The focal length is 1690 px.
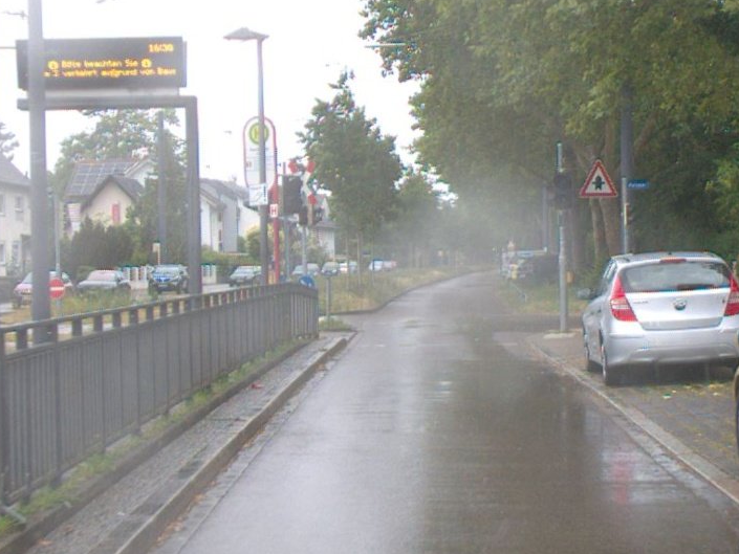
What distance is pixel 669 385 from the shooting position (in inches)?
758

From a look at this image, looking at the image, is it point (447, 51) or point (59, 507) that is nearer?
point (59, 507)

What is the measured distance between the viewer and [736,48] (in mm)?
32168

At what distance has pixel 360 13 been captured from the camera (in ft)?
185

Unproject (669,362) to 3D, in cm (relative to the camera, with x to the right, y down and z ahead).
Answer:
(343, 93, 1924)

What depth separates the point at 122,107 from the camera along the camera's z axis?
16654 mm

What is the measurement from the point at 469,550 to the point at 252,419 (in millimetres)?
6874

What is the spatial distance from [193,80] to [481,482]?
6619 millimetres

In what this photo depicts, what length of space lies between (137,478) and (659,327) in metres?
9.22

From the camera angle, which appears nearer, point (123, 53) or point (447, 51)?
point (123, 53)

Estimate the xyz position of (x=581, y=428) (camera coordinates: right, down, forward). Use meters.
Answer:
(4.39, 3.00, 34.86)

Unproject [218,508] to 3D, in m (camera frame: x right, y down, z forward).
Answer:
(-0.94, 1.38, 10.70)

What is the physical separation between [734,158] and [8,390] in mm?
49154

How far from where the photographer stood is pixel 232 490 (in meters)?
11.6

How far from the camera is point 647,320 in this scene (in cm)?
1930

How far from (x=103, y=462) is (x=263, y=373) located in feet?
32.2

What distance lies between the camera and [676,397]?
17.6 metres

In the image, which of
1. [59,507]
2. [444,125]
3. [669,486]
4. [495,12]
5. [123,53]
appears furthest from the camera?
[444,125]

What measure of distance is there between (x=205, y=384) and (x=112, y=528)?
21.4 ft

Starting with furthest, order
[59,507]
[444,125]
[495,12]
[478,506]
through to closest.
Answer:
[444,125], [495,12], [478,506], [59,507]

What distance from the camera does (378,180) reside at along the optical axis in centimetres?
6135

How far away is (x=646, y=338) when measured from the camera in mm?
19215

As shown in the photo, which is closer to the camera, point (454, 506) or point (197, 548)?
point (197, 548)
